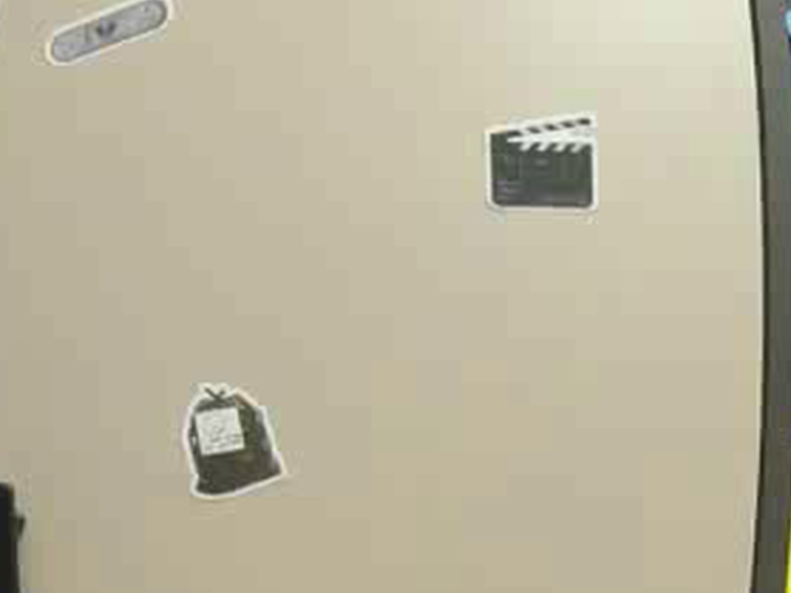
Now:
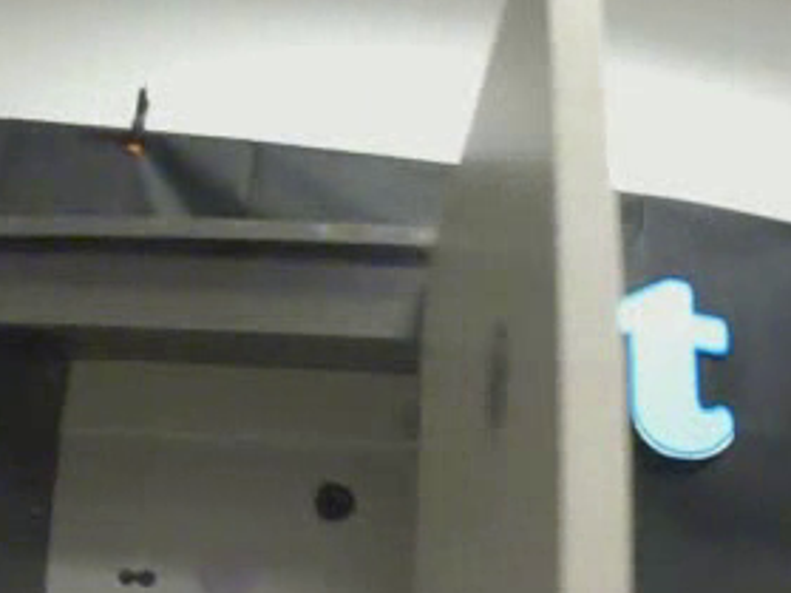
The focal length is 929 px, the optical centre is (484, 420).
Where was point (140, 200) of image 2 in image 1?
out of view
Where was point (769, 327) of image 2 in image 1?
out of view
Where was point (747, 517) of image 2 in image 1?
out of view
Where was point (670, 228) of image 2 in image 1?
out of view
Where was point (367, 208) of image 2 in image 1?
out of view
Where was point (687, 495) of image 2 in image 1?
out of view
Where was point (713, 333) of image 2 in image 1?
out of view
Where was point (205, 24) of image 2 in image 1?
out of view
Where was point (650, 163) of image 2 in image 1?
out of view
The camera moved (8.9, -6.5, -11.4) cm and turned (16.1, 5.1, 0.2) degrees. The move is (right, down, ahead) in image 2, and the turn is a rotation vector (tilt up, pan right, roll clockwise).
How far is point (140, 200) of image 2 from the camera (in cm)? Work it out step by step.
Match in image 1: out of view, so can't triangulate
Depth by eye ≈ 99.1 cm
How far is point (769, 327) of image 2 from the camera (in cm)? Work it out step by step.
Match in image 1: out of view, so can't triangulate
Depth by eye ≈ 113.7 cm
